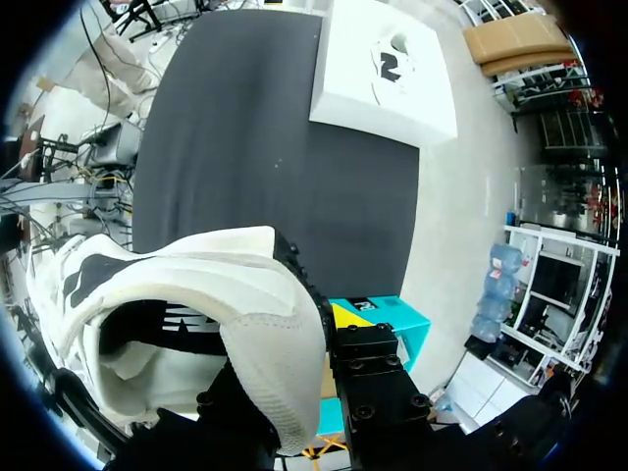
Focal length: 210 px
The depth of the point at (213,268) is 72 millimeters.
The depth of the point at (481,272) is 1738 millimeters.
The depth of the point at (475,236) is 1626 millimeters.
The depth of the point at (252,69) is 364 millimeters.
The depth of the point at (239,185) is 401 millimeters.
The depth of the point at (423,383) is 1805 millimeters.
